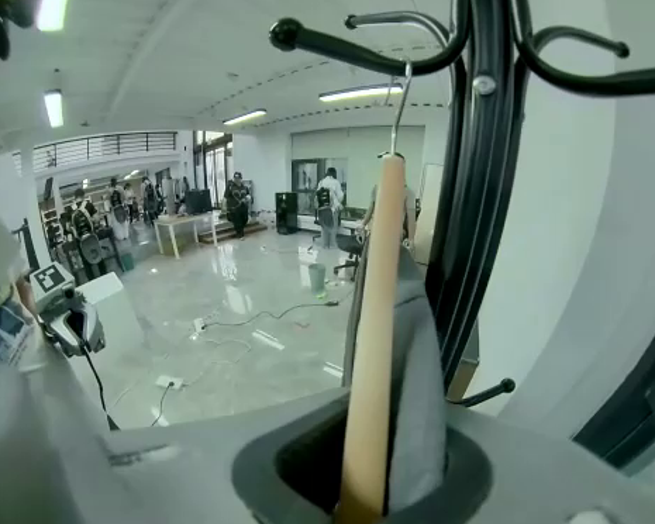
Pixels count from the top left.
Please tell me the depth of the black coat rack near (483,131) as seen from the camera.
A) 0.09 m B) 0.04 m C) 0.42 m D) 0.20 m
A)

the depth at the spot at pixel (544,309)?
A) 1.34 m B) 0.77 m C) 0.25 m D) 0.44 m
C)

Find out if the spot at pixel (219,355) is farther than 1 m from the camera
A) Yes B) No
A)

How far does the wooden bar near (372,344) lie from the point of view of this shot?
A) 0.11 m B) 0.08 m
B)

